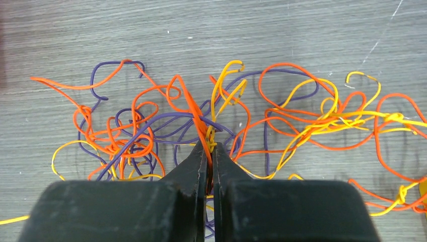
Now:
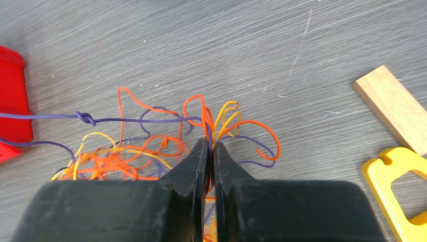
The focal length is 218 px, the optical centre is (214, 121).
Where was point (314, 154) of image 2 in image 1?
[372, 159]
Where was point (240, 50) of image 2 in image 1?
[309, 16]
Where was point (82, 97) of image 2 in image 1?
[78, 30]
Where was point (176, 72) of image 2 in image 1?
[220, 26]
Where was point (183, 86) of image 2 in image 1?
[226, 46]
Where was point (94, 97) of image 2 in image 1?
[96, 34]
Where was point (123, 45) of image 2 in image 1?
out of view
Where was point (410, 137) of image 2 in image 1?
out of view
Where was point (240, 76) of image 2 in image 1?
[304, 51]
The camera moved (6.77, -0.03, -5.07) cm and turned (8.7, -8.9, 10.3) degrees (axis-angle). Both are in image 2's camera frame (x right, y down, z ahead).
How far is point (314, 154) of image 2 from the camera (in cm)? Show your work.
Match in image 1: (372, 159)
Lens distortion: small
Corrected for the turn = (372, 159) rotated by (-8.7, 8.9, -10.3) degrees = (446, 164)
Parallax in x = 446 − 314 = 132 px
Pixels from centre = 446 − 214 = 232 px
Depth = (focal length × move right − pixels from centre × move ahead) ÷ parallax = (218 × 6.77 − 232 × (-5.07)) ÷ 132 = (1475.86 − (-1176.24)) ÷ 132 = 2652.1 ÷ 132 = 20.1 cm
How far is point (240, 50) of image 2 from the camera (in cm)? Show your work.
Match in image 1: (309, 16)
Lens distortion: small
Corrected for the turn = (309, 16) rotated by (-8.7, 8.9, -10.3) degrees = (326, 30)
Parallax in x = 326 − 240 = 86 px
Pixels from centre = 326 − 214 = 112 px
Depth = (focal length × move right − pixels from centre × move ahead) ÷ parallax = (218 × 6.77 − 112 × (-5.07)) ÷ 86 = (1475.86 − (-567.84)) ÷ 86 = 2043.7 ÷ 86 = 23.8 cm
